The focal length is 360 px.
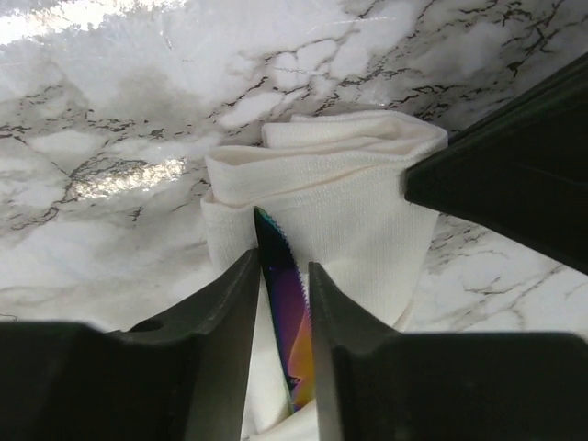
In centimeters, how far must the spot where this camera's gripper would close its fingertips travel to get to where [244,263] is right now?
1.9

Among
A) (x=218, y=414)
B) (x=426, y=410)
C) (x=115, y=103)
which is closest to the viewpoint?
(x=426, y=410)

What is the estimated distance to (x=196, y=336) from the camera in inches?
2.79

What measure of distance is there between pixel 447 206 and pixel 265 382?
0.417 feet

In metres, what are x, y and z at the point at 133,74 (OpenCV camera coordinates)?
(-0.054, -0.050, 0.119)

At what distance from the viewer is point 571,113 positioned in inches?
3.44

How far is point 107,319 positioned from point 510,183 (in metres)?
0.180

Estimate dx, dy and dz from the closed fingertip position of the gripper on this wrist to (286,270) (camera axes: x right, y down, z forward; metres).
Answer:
(0.002, 0.000, 0.000)

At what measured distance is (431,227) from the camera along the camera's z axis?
148mm

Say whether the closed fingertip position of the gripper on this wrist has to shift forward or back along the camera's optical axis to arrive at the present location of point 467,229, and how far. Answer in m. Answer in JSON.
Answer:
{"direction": "forward", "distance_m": 0.023}

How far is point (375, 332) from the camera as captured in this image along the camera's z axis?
77 mm

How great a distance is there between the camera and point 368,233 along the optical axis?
0.145 m

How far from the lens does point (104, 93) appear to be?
12.1 centimetres

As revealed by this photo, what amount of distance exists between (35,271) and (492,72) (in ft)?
0.668

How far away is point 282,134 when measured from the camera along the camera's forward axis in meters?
0.127

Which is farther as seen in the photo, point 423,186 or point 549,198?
point 423,186

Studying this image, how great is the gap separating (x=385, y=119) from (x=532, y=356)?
0.364 ft

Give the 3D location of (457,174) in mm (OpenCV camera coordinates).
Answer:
(52, -16, 116)

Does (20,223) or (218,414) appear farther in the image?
(20,223)

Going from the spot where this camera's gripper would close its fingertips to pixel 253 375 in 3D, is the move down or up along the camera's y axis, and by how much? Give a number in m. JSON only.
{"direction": "down", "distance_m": 0.057}

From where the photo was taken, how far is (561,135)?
9.2 cm

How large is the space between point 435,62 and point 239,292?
0.106 meters

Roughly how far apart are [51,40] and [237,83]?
5.8cm

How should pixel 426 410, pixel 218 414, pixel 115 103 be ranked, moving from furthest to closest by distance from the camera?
pixel 115 103
pixel 218 414
pixel 426 410

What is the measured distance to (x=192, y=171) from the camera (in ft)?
0.457

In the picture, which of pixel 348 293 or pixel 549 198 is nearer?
pixel 549 198

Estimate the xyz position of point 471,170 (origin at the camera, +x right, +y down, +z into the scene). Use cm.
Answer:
(5.5, -1.7, 11.2)
